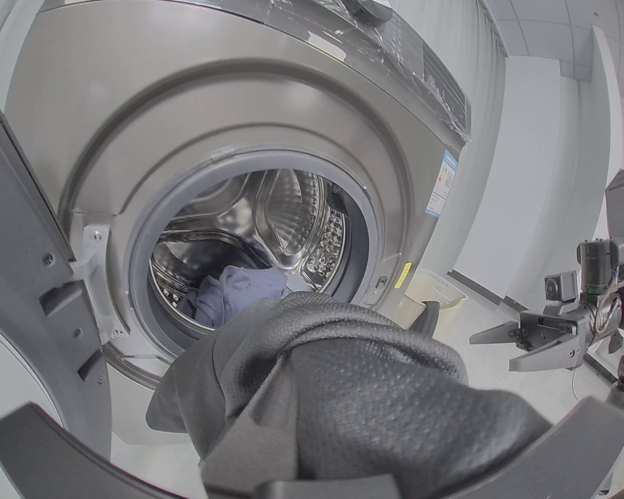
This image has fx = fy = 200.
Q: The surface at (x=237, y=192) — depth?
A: 0.430 meters
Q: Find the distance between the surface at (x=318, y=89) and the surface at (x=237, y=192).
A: 0.325 meters
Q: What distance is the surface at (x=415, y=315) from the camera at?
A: 0.575 meters
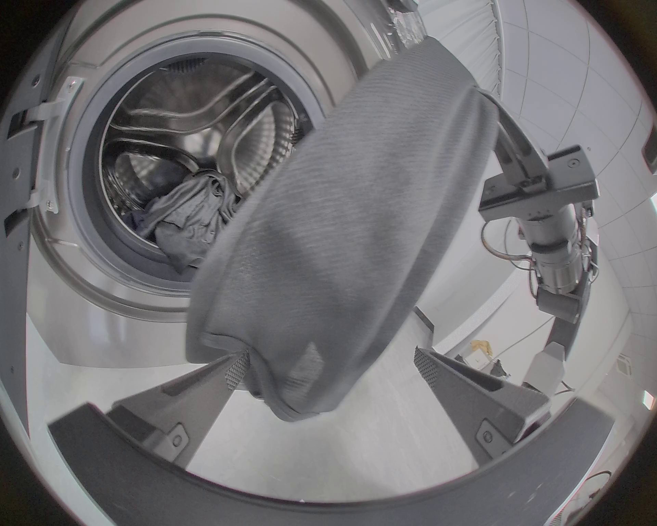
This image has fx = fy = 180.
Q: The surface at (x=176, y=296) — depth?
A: 0.217 meters
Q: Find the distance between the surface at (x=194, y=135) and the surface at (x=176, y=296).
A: 0.343 meters
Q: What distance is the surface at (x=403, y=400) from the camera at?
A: 0.778 meters
